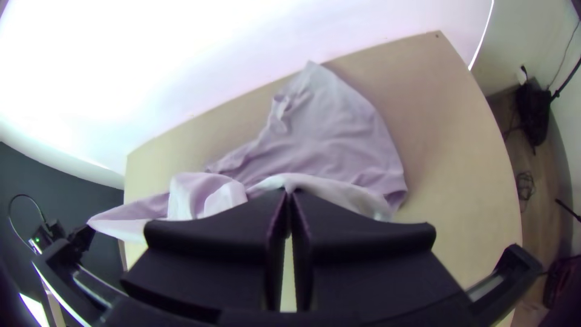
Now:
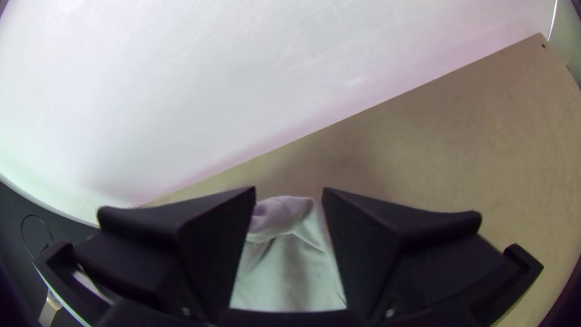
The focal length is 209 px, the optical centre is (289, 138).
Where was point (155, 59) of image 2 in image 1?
[255, 24]
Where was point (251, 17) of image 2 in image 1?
[297, 17]
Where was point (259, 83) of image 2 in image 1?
[293, 41]
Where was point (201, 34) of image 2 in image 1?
[278, 19]
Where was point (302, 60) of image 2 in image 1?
[311, 35]
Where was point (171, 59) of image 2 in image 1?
[263, 26]
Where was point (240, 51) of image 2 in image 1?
[290, 28]
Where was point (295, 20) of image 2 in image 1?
[312, 21]
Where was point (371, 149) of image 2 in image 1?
[336, 70]
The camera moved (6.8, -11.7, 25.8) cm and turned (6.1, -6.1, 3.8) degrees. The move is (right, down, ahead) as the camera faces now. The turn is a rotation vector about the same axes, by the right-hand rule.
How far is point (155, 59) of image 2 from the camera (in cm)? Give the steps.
Match in image 1: (255, 24)
Lens distortion: too large to triangulate
Depth by eye ≈ 13.3 cm
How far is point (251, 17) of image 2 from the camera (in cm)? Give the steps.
Match in image 1: (297, 17)
Lens distortion: too large to triangulate
Depth by eye ≈ 12.4 cm
